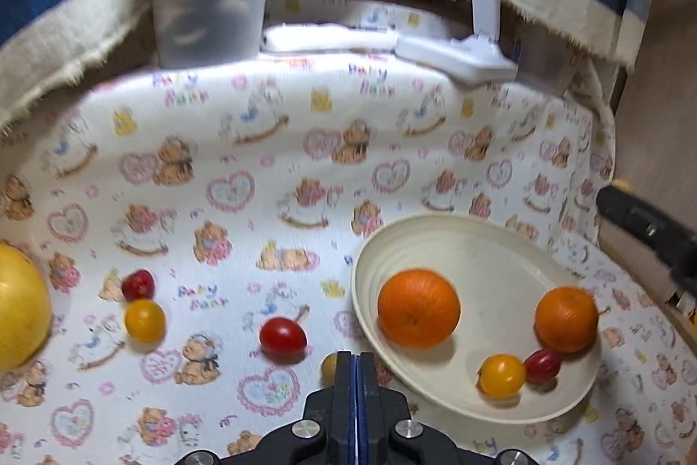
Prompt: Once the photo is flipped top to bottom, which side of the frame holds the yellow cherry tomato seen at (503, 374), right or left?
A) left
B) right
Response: B

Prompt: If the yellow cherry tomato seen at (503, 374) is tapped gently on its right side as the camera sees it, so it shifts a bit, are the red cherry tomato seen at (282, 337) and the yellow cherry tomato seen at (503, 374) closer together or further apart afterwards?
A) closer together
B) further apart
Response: A

